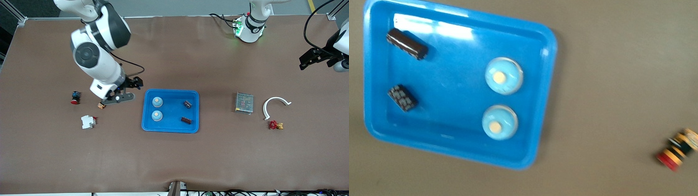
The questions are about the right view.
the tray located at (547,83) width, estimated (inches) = 13.2
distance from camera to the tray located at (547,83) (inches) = 16.3
